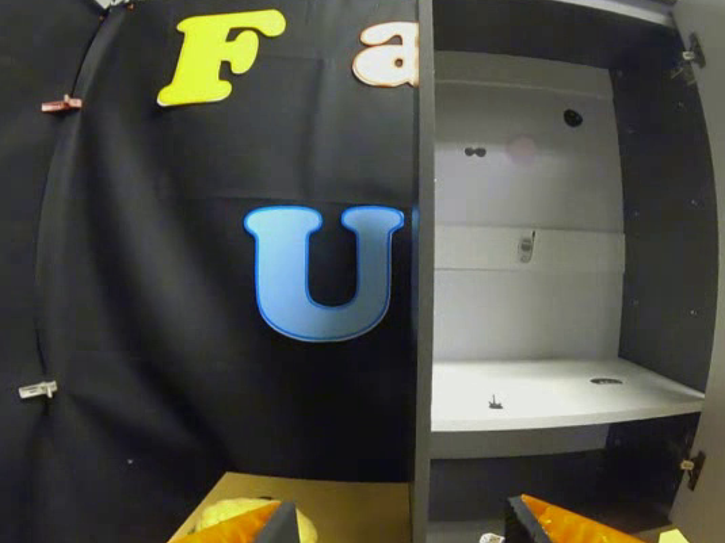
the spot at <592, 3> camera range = 16.7in
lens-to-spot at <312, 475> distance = 32.0in
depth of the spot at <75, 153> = 33.3in
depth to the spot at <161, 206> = 33.2in
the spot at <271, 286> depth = 32.7in
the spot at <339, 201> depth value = 33.4in
